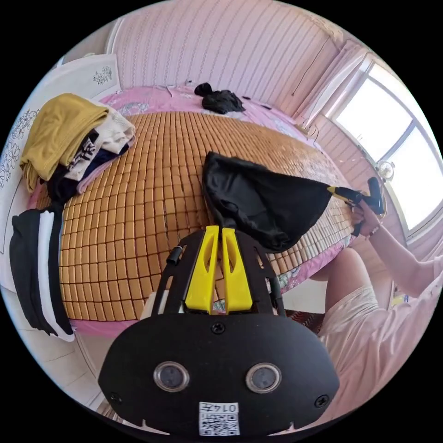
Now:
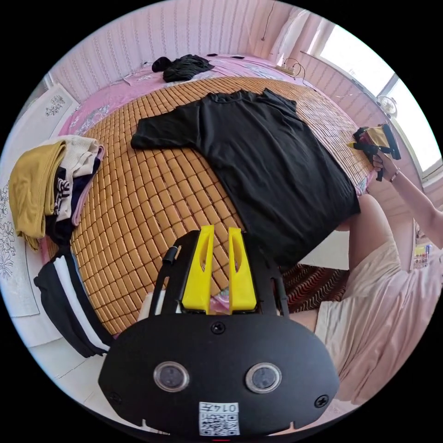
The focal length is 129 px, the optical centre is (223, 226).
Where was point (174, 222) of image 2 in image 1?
[181, 227]
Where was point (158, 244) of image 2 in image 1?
[159, 242]
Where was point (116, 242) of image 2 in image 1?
[114, 226]
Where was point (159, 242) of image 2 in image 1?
[160, 241]
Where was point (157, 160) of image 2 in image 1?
[181, 171]
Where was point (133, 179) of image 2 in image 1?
[153, 177]
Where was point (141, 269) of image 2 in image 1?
[132, 261]
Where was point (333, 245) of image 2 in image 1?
[308, 296]
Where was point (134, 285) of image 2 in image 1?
[117, 275]
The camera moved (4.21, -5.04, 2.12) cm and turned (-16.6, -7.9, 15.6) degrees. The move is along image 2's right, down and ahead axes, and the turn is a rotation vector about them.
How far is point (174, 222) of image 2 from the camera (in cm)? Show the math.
Match in image 1: (181, 227)
Lens distortion: small
Corrected for the turn = (181, 227) rotated by (16.6, 7.9, -15.6) degrees = (196, 199)
Parallax in y = 199 - 222 = -23 px
Pixels from centre = 199 - 226 = -27 px
Depth = (focal length * move down - pixels from centre * move ahead) / parallax = (129 * (-5.04) - (-27) * 2.12) / (-23) = (-650.16 - (-57.24)) / (-23) = -592.92 / (-23) = 25.8 cm
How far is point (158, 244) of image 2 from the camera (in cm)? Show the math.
Match in image 1: (159, 242)
Lens distortion: too large to triangulate
Depth by eye: about 25.3 cm
